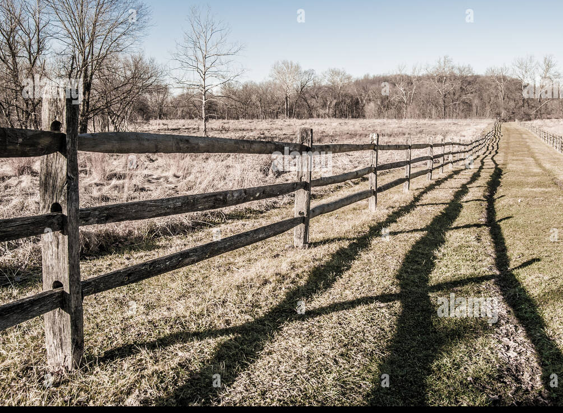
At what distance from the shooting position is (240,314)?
345cm

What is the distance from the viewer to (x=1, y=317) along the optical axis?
85.1 inches

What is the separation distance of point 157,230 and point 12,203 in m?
2.55

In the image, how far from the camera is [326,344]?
9.58 feet

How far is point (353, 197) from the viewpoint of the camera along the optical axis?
6.41 m

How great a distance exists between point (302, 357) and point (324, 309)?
0.80 m

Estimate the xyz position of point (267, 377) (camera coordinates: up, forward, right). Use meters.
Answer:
(-1.19, 2.55, -0.09)

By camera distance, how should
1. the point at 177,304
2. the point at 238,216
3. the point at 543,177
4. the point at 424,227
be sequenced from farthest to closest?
the point at 543,177, the point at 238,216, the point at 424,227, the point at 177,304

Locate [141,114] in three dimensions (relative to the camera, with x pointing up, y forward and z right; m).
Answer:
(10.55, 41.05, -15.93)

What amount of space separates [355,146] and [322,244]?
2.36 metres

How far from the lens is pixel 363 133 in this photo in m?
33.6

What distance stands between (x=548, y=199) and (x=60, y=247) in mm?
9351

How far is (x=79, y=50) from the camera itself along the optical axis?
2221 cm

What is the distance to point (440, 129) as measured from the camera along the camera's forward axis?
4212 cm

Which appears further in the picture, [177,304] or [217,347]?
[177,304]

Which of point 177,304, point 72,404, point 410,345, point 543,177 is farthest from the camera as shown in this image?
point 543,177

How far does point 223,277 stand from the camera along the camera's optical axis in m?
4.30

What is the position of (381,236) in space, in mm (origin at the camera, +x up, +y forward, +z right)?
(-485, 5723, 1642)

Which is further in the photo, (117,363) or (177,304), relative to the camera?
(177,304)

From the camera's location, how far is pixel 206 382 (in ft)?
8.28
